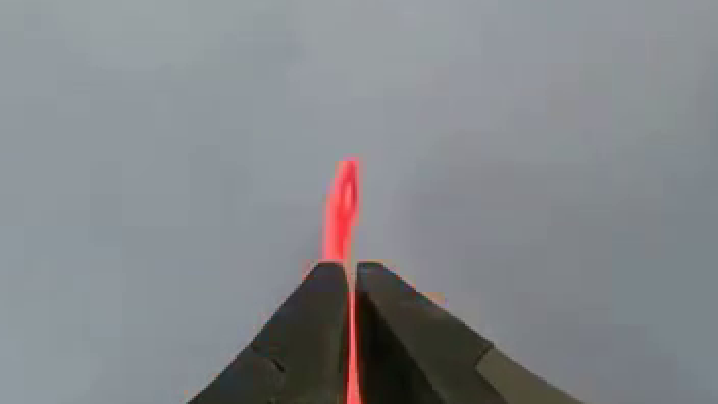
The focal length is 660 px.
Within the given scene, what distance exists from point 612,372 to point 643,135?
10.9 cm

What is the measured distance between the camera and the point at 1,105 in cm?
27.5

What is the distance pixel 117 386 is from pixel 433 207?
14.6 cm

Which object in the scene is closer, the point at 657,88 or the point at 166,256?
the point at 166,256

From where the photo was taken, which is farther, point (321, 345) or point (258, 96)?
point (258, 96)

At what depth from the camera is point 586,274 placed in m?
0.284

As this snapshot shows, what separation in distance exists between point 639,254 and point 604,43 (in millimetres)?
105

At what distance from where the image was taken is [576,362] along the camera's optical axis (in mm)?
271

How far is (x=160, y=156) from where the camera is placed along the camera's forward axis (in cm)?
27.6

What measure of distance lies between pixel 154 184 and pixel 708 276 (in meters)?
0.235

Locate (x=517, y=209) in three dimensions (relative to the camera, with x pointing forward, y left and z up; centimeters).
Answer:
(29.1, -6.7, -0.3)

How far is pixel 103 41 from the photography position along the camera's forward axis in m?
0.292

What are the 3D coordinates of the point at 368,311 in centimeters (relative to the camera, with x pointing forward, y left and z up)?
(9.1, -0.1, -1.5)

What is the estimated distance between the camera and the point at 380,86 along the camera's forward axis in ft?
0.994

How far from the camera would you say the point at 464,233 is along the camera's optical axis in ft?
0.929

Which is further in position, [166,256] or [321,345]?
[166,256]

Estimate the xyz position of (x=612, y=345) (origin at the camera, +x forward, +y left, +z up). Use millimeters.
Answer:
(276, -100, -57)

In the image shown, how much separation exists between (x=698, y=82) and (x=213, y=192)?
0.233 metres

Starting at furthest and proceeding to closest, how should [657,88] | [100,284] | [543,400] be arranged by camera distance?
[657,88] > [100,284] > [543,400]

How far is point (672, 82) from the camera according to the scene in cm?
32.4

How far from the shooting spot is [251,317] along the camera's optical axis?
25.9 centimetres

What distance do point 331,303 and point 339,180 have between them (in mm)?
197

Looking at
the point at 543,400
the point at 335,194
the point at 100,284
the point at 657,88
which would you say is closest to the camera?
the point at 543,400
